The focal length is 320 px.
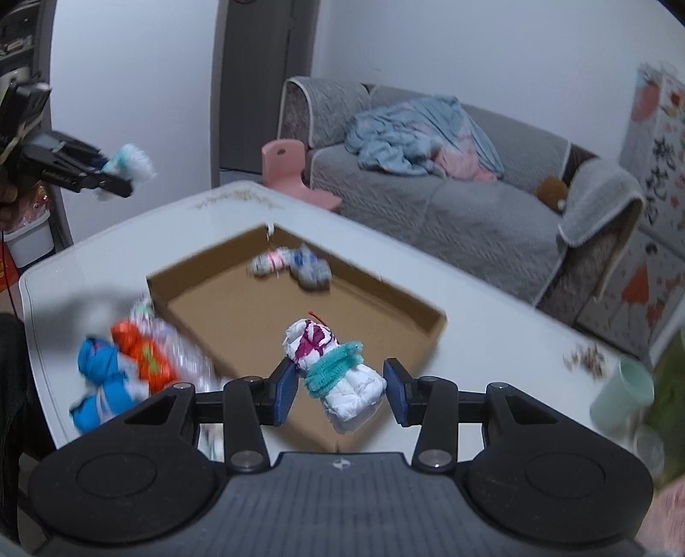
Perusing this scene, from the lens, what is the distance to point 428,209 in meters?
1.160

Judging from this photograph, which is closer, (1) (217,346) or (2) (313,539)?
(2) (313,539)

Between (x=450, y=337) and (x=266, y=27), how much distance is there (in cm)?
229.6

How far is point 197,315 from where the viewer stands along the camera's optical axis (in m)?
0.366

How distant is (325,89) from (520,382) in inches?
58.39

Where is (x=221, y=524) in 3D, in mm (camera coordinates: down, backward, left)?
(36, -37, 19)

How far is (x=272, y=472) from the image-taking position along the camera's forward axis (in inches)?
2.04

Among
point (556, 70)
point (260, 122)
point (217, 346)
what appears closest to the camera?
point (217, 346)

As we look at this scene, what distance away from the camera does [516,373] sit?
1.156 ft

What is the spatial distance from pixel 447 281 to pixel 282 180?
3.351 feet

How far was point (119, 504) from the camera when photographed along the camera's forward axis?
35 mm

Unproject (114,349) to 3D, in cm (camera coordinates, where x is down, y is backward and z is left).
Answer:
(5.8, -25.9, 22.9)

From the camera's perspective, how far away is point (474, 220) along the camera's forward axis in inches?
42.24

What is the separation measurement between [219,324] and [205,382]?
0.345 ft

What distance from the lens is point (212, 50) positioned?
113.8 centimetres

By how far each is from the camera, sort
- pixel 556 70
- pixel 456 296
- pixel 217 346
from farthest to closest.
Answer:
pixel 556 70 > pixel 456 296 > pixel 217 346

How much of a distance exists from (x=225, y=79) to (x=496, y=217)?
2066 mm

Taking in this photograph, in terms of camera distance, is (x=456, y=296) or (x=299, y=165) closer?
(x=456, y=296)

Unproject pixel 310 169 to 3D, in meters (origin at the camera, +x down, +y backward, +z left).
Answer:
(-0.562, -1.382, 0.141)

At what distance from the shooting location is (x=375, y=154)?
1225mm

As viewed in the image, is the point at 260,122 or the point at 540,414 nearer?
the point at 540,414

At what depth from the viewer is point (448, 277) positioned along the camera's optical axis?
1.662 ft

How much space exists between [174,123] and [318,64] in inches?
44.29
